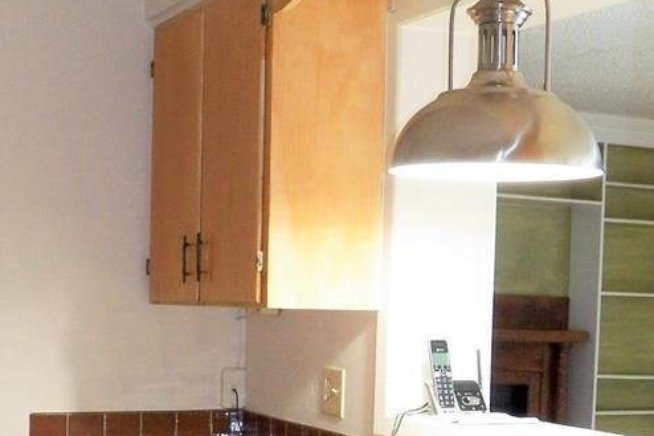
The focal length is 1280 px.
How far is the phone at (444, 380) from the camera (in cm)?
325.0
